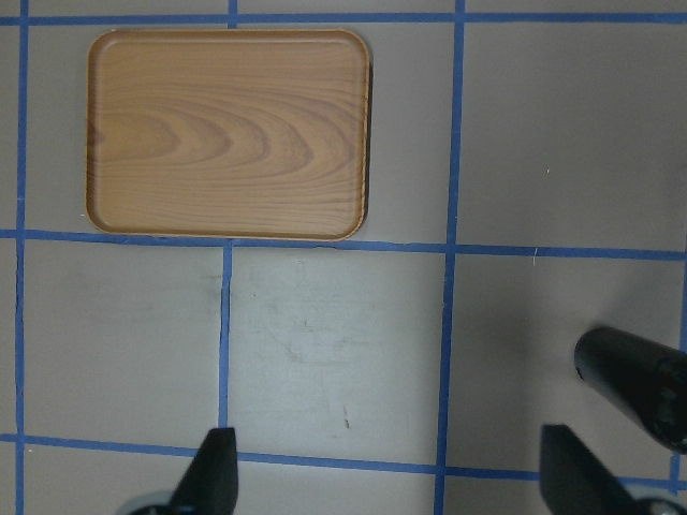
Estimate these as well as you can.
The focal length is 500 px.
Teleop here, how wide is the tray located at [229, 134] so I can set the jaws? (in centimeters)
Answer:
about 22.1 cm
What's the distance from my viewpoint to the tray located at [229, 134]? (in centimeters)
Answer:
about 53.7 cm
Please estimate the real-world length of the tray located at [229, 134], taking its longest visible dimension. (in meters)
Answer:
about 0.311 m
